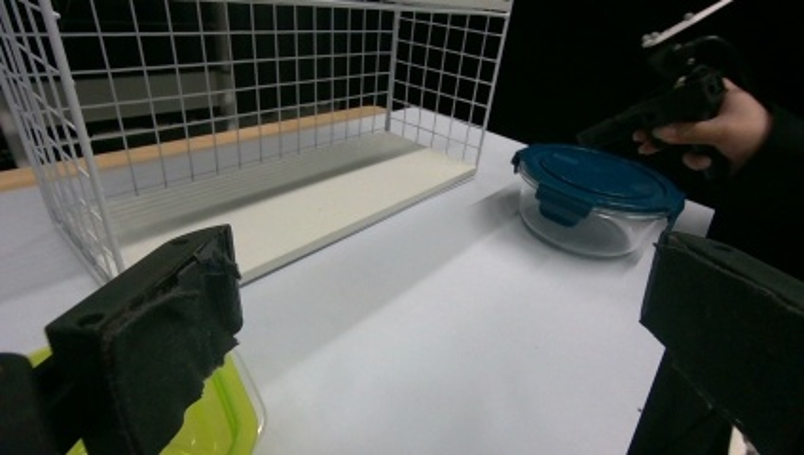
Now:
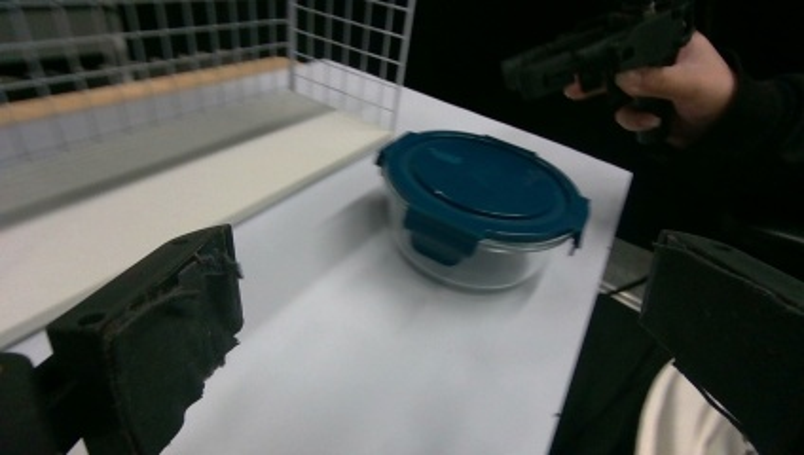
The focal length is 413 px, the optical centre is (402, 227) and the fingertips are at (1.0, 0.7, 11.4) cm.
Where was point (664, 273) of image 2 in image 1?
[721, 218]
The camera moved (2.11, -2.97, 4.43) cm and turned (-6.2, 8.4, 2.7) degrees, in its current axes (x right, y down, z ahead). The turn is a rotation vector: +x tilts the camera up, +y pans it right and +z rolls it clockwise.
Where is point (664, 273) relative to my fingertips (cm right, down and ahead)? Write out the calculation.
Same point in image 1: (721, 218)
Lens distortion: small
With the camera's turn undone = (721, 218) rotated by (6.2, -8.4, -2.7) degrees = (634, 163)
Shift in y = 163 − 273 = -110 px
Pixels from centre = 163 − 227 = -64 px
Depth = (focal length × move down − pixels from centre × move ahead) / shift = (413 × (-2.97) − (-64) × 4.43) / (-110) = (-1226.61 − (-283.52)) / (-110) = -943.09 / (-110) = 8.6 cm
Right of the camera = (x − centre x) × depth / focal length = (664 − 402) × 8.6 / 413 = 5.5 cm
Down from the camera = (y − centre y) × depth / focal length = (273 − 227) × 8.6 / 413 = 1.0 cm
From the fingertips = (right, down, depth) − fingertips = (5.5, 1.0, 8.6) − (1.0, 0.7, 11.4) = (4.5, 0.3, -2.8) cm
Between the fingers? maybe
